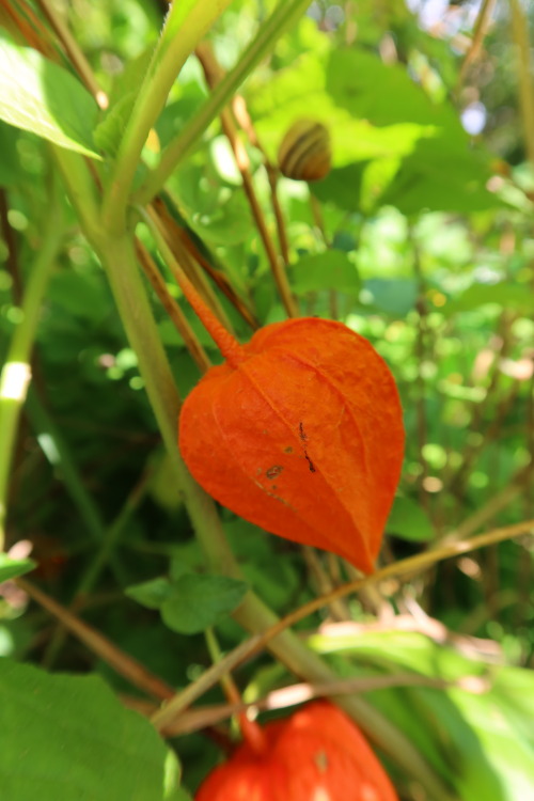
How far does the camera sit from the orange chinese lantern husk at pixel 301,437?
0.222 m

What's the camera depth reading for the small green leaflet at pixel 190,599?
0.247 m

what's the real distance the brown dried stem at pixel 249,184 to the striped snail shell at pixel 305,152
0.019 m

What's the as-the-crow-flies distance from the orange chinese lantern husk at pixel 301,437 to the thin twig at pixel 296,695?
0.087 m

Farther one, point 349,390 or the thin twig at pixel 296,695?
the thin twig at pixel 296,695

Now determine: point 399,130 or point 335,523, which is farther from the camera?
point 399,130

Need depth of the striped snail shell at pixel 305,152 from the camera.
0.270 m

